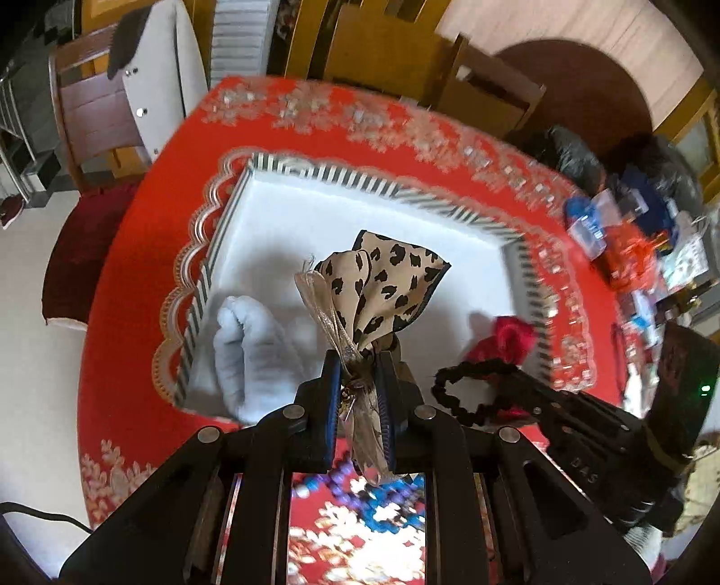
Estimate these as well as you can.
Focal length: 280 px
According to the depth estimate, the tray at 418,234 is 288 millimeters from the camera.
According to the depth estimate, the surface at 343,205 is 273 millimeters from the camera.
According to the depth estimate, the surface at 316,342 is 211 millimeters from the camera.
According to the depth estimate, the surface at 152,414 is 151 millimeters from the camera.
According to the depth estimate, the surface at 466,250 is 303 millimeters from the camera.
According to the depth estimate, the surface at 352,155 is 320 millimeters from the camera.
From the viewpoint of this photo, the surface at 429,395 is 220 millimeters away.
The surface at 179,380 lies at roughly 142 millimeters from the camera.
